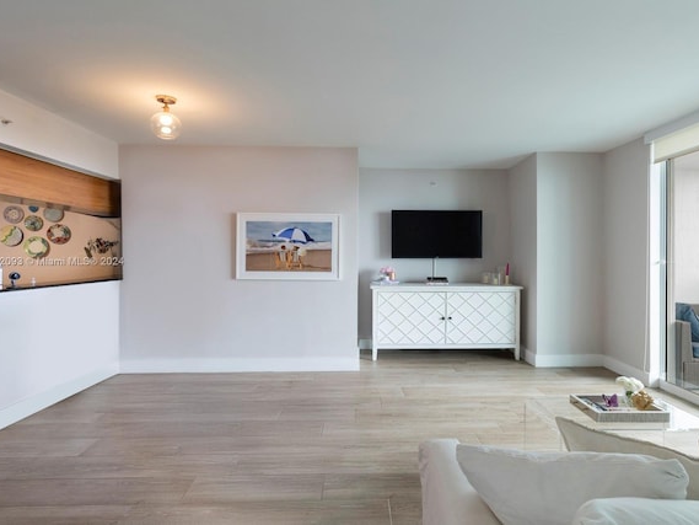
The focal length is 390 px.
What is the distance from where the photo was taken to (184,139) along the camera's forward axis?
405 cm

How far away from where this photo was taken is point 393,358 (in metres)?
4.88

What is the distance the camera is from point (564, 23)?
1983mm

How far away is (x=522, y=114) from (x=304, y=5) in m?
2.19

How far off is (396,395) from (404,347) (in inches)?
47.3

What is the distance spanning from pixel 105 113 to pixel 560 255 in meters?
4.84

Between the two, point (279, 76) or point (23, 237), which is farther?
point (23, 237)

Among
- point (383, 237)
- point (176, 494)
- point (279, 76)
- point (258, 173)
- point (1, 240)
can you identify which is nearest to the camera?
point (176, 494)

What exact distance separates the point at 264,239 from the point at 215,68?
2.02 meters

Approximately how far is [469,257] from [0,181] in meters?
4.84

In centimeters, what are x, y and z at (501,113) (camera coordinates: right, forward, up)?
(130, 325, 126)

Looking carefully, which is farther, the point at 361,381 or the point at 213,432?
the point at 361,381

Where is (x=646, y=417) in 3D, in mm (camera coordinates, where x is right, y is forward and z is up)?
(1617, 2055, -841)

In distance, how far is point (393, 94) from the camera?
2880 millimetres

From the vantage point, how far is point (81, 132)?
377 centimetres

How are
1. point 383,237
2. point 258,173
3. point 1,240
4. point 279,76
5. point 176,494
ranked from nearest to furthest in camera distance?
point 176,494 → point 279,76 → point 1,240 → point 258,173 → point 383,237

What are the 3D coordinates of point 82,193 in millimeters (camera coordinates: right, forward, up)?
(-2611, 3870, 675)

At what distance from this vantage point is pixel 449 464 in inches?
47.3

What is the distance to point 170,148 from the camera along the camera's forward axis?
4299mm

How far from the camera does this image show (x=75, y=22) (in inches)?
81.1

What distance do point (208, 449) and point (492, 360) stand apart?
136 inches

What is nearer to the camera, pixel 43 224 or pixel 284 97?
pixel 284 97

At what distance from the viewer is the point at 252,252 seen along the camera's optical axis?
4.29 metres
